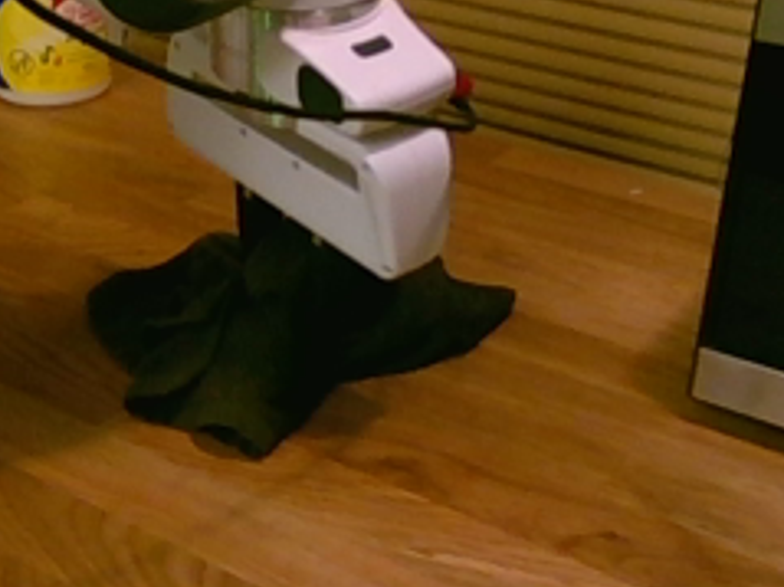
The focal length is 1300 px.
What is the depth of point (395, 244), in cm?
60.9
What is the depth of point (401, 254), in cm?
61.3
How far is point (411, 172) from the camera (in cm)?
59.8
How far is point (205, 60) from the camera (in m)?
0.69
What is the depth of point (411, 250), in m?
0.62
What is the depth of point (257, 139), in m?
0.68
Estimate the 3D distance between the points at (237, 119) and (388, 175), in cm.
12.5
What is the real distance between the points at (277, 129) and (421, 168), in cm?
9.5
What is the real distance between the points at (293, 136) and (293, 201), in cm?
3.5
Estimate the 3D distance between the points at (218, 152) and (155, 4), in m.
0.19
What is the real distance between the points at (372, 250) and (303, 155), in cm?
6.4
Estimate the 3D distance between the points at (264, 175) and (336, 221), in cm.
6.0
